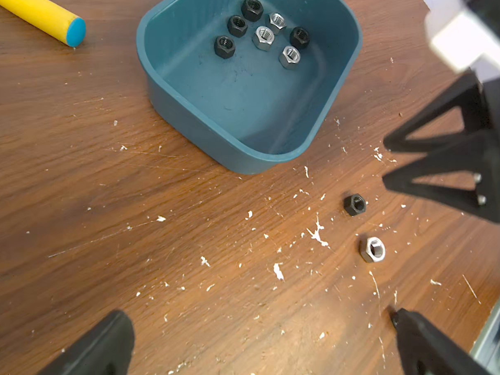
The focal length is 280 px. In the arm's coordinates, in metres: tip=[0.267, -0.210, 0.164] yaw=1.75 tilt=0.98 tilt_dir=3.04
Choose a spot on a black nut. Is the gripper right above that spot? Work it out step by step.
Black nut: at (251, 5)
Where the gripper would land: (187, 311)
Error right in the image ≈ 0.039 m
Error up in the image ≈ 0.326 m
Image right, in the arm's axes = (cos(yaw), sin(yaw)) = (cos(1.75), sin(1.75)) = (-0.178, 0.984)
Image up, in the arm's axes = (-sin(yaw), cos(yaw)) = (-0.984, -0.178)
Move = error right × image right + error up × image up = 0.039 × (-0.178, 0.984) + 0.326 × (-0.984, -0.178) = (-0.328, -0.020) m
Goal = tip + move = (0.267, -0.210) + (-0.328, -0.020) = (-0.061, -0.230) m
Length of the move = √((-0.328)² + (-0.020)²) = 0.329 m
Lined up (within 0.02 m)? 0.329 ≥ 0.02, so no
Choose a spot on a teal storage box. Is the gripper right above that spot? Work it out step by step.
Teal storage box: at (248, 108)
Where the gripper would land: (187, 311)
Error right in the image ≈ 0.044 m
Error up in the image ≈ 0.185 m
Image right, in the arm's axes = (cos(yaw), sin(yaw)) = (cos(1.75), sin(1.75)) = (-0.178, 0.984)
Image up, in the arm's axes = (-sin(yaw), cos(yaw)) = (-0.984, -0.178)
Move = error right × image right + error up × image up = 0.044 × (-0.178, 0.984) + 0.185 × (-0.984, -0.178) = (-0.190, 0.010) m
Goal = tip + move = (0.267, -0.210) + (-0.190, 0.010) = (0.077, -0.200) m
Length of the move = √((-0.190)² + 0.010²) = 0.190 m
Lined up (within 0.02 m)? 0.190 ≥ 0.02, so no
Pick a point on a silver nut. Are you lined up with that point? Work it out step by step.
Silver nut: at (262, 36)
Where the gripper would land: (187, 311)
Error right in the image ≈ 0.056 m
Error up in the image ≈ 0.289 m
Image right, in the arm's axes = (cos(yaw), sin(yaw)) = (cos(1.75), sin(1.75)) = (-0.178, 0.984)
Image up, in the arm's axes = (-sin(yaw), cos(yaw)) = (-0.984, -0.178)
Move = error right × image right + error up × image up = 0.056 × (-0.178, 0.984) + 0.289 × (-0.984, -0.178) = (-0.294, 0.004) m
Goal = tip + move = (0.267, -0.210) + (-0.294, 0.004) = (-0.027, -0.206) m
Length of the move = √((-0.294)² + 0.004²) = 0.294 m
Lined up (within 0.02 m)? 0.294 ≥ 0.02, so no
